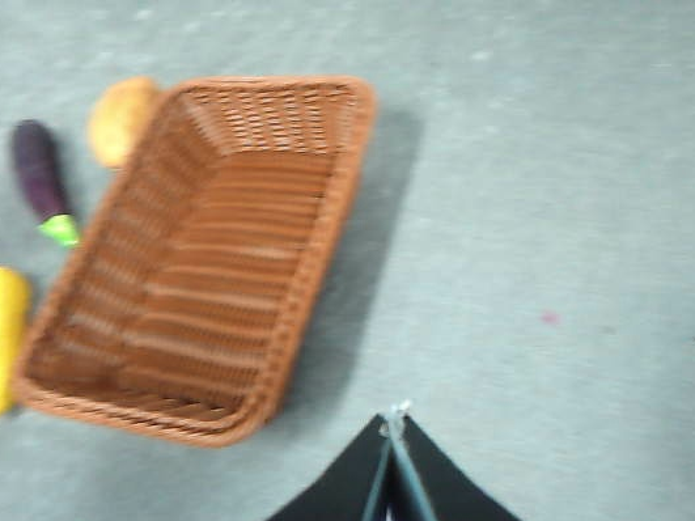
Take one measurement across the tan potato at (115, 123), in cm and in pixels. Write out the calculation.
Real span ~ 8.3 cm
Edges: (96, 158), (141, 76)
Span in the image = sqrt((141 - 96)**2 + (158 - 76)**2) = 94 px
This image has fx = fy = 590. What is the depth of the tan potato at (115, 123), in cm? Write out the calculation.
Depth = focal length * real span / span in the image = 590 * 8.3 / 94 = 52.1 cm
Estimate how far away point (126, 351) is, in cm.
45.4
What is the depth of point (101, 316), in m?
0.44
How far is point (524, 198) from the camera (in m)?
0.44
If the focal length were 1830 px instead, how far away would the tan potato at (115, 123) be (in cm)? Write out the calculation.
Depth = focal length * real span / span in the image = 1830 * 8.3 / 94 = 161.6 cm
